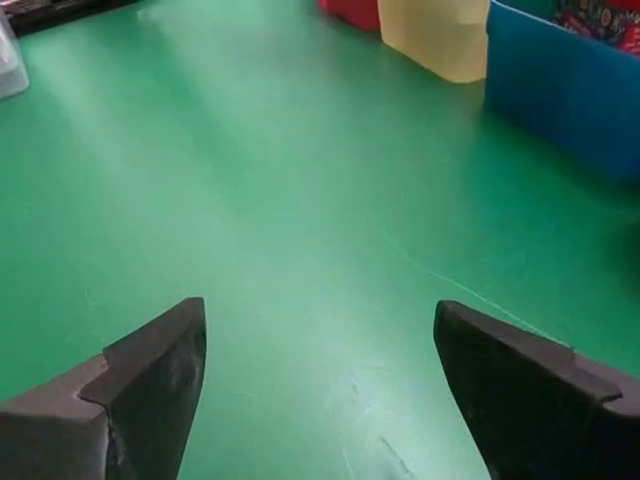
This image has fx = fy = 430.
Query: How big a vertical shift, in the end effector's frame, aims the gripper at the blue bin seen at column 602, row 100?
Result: 4.7 centimeters up
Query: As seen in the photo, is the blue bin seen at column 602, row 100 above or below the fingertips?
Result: Above
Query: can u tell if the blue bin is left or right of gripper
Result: Right
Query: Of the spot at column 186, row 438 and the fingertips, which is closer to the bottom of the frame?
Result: The spot at column 186, row 438
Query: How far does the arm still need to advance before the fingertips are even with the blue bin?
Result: 13.3 centimeters
